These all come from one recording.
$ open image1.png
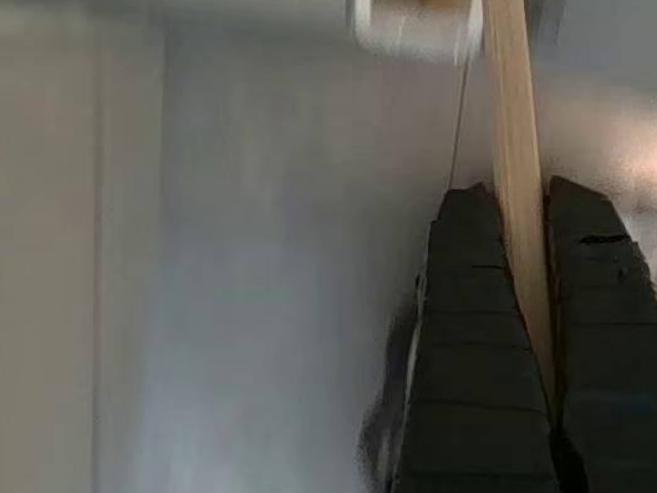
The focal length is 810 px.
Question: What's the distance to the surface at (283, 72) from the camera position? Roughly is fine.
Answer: 106 centimeters

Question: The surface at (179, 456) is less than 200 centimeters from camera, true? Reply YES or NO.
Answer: YES

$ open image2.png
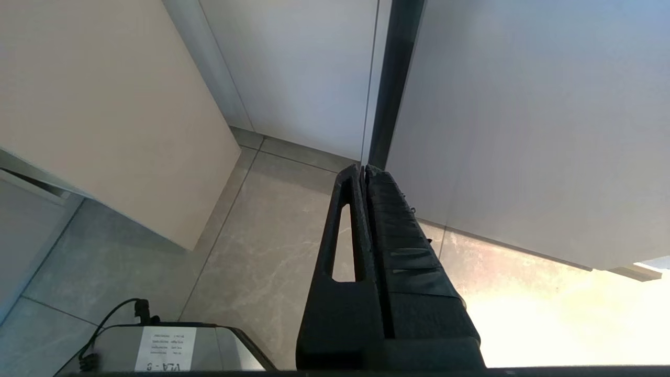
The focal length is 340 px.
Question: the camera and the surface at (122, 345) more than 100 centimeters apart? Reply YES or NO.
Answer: NO

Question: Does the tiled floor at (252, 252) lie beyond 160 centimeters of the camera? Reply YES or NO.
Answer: NO

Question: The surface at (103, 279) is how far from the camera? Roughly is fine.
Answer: 90 centimeters

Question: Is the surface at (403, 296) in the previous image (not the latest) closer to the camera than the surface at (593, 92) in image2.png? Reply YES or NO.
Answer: NO

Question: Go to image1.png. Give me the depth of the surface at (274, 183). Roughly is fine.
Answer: 110 centimeters

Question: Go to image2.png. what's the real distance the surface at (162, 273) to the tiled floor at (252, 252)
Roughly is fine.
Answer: 25 centimeters

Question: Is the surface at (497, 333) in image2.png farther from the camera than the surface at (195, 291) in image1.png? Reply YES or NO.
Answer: NO

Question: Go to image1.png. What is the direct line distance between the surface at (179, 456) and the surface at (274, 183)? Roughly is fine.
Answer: 39 centimeters

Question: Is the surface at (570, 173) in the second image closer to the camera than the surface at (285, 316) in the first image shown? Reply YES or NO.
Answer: YES

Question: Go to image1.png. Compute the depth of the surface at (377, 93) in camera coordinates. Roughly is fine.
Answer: 107 centimeters

